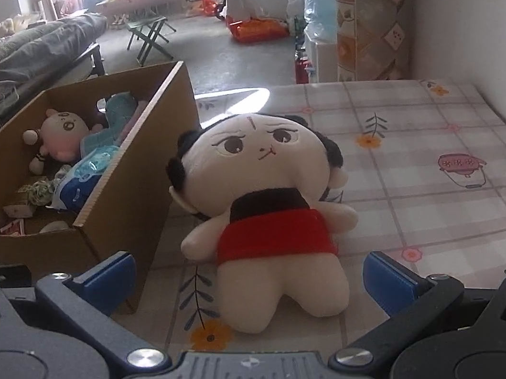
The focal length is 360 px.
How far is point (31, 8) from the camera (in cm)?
262.1
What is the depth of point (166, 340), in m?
0.245
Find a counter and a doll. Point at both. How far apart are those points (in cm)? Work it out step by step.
Counter: pixel (445, 207), depth ≈ 29.7 cm
Doll: pixel (270, 207), depth ≈ 24.5 cm
Gap in the image plane ≈ 16.8 cm
Depth gap = 29.7 - 24.5 = 5.2 cm
Total distance = √(gap in the image plane² + depth gap²) = √(16.8² + 5.2²) = 17.6 cm
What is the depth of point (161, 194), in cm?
37.4
